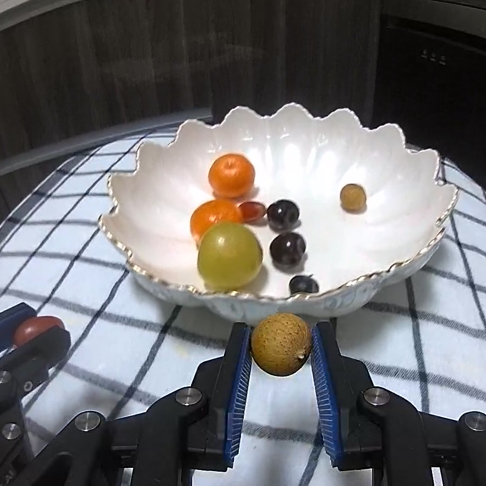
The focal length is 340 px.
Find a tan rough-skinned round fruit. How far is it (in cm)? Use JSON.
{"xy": [280, 339], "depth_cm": 11.1}
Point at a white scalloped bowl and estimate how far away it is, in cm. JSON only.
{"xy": [301, 155], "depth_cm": 37.1}
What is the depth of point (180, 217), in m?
0.311
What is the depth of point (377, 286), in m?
0.179
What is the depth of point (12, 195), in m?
0.668
